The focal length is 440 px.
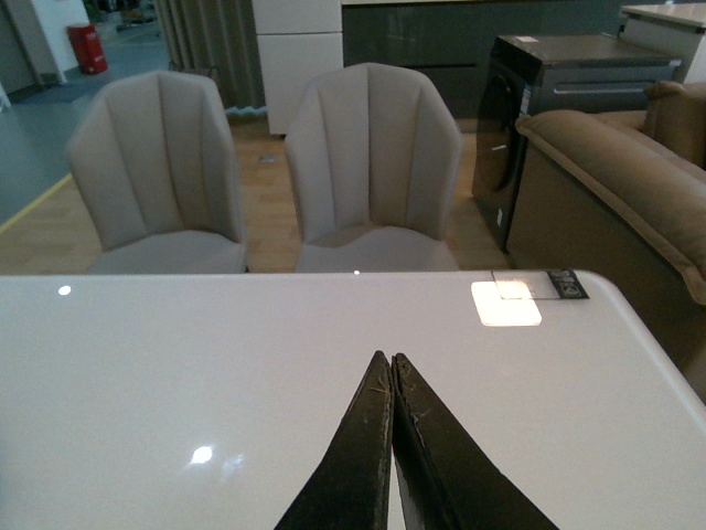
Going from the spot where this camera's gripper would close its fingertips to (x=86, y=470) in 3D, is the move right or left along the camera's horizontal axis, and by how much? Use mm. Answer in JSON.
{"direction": "left", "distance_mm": 290}

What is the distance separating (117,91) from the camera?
1151 mm

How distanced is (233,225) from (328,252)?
0.301 metres

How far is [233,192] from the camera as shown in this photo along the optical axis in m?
1.269

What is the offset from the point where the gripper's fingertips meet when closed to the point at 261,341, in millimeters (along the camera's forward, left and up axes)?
(520, 137, -78)

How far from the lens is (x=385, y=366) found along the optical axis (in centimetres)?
9.4

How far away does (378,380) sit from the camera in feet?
0.289

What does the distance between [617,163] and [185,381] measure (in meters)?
1.230

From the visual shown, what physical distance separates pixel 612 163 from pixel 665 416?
929mm

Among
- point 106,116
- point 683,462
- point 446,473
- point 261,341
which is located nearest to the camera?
point 446,473

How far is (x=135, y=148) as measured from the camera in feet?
3.969

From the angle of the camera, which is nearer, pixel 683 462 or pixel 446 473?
pixel 446 473

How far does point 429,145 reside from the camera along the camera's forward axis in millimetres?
1161

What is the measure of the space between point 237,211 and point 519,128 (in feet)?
3.824

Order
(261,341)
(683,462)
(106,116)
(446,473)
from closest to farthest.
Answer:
(446,473) → (683,462) → (261,341) → (106,116)

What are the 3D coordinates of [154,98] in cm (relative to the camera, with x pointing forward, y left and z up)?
(116.4, 52.9, 45.7)

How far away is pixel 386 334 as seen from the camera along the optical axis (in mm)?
627

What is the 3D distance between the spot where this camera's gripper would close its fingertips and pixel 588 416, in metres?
0.514

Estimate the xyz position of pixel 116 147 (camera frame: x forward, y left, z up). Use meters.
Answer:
(1.207, 0.656, 0.340)

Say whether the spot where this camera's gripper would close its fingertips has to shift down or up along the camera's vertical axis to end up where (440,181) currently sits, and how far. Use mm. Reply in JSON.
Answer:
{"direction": "up", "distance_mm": 266}

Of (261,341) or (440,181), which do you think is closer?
(261,341)

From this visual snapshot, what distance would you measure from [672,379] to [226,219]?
3.752ft

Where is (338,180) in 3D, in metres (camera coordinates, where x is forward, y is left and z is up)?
(1.276, 0.044, 0.260)

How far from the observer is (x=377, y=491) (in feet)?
0.204

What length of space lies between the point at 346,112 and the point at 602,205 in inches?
31.10

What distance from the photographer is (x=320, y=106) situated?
1.154 meters

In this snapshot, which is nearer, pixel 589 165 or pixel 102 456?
pixel 102 456
